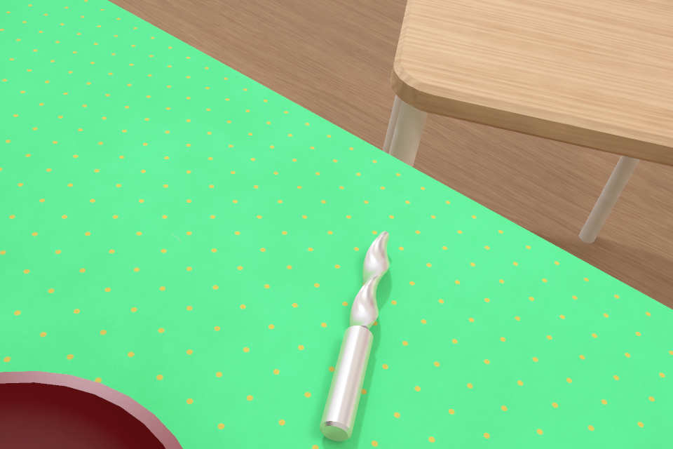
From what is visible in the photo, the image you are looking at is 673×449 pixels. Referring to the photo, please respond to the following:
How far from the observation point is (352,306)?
0.205m

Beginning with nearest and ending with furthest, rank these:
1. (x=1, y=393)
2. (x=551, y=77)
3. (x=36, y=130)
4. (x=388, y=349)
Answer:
1. (x=1, y=393)
2. (x=388, y=349)
3. (x=36, y=130)
4. (x=551, y=77)

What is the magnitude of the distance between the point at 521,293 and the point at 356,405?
0.077 metres

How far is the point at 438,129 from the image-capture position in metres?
1.424

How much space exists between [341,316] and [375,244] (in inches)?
1.11

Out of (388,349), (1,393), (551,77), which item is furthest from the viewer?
(551,77)

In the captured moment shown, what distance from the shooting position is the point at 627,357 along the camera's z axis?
213 millimetres

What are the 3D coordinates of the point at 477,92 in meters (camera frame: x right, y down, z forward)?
(0.133, -0.125, 0.651)

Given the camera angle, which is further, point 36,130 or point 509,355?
point 36,130

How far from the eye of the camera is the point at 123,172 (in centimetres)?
24.0

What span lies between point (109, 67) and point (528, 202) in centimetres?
110.3

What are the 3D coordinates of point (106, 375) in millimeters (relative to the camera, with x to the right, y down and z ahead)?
(-61, 40, 182)

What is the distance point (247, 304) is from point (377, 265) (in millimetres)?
42

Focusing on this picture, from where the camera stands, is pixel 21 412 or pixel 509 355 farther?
pixel 509 355

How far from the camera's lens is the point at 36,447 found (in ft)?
0.511

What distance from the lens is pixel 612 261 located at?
1.204 m

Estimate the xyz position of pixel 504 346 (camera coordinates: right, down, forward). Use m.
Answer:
(0.051, 0.037, 0.209)

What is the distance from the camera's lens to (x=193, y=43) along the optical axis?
1.530m

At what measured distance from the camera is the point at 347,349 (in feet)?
0.622

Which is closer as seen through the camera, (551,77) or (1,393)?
(1,393)

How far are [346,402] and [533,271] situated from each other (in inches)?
3.60

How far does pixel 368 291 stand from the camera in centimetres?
20.7

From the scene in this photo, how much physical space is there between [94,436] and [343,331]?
0.250 feet
